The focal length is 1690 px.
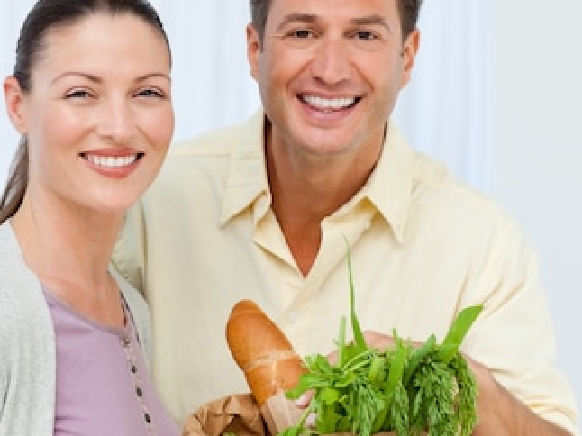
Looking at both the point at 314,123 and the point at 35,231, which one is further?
the point at 314,123

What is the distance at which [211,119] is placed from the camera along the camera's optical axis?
5.14m

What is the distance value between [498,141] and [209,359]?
2184 millimetres

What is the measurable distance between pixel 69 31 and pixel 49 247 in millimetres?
223

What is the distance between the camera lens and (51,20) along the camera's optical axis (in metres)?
1.73

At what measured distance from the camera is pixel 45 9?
5.71 feet

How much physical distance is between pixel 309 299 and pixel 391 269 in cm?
11

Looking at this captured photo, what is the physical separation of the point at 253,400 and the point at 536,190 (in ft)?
8.55

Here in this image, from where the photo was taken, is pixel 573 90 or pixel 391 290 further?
pixel 573 90

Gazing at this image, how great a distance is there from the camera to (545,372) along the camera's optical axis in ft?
6.91

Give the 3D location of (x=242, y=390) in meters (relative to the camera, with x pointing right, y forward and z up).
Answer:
(-0.06, 2.12, -0.22)

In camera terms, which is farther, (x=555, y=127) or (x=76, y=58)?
(x=555, y=127)

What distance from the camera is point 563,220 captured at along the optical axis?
4116mm

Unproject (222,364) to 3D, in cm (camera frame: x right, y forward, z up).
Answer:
(-9, 210, -18)

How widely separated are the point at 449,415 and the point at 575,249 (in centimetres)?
273

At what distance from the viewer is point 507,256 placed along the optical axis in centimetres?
216

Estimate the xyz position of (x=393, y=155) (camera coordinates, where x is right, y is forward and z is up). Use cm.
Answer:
(13, 219, 8)

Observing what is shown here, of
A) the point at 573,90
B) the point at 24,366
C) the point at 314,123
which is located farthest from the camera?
the point at 573,90

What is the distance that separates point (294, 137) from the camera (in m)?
2.10

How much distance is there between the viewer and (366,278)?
2.16m

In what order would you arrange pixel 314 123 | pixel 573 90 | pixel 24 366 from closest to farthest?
pixel 24 366 < pixel 314 123 < pixel 573 90

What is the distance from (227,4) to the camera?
5136 millimetres

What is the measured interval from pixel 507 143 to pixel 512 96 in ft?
0.38
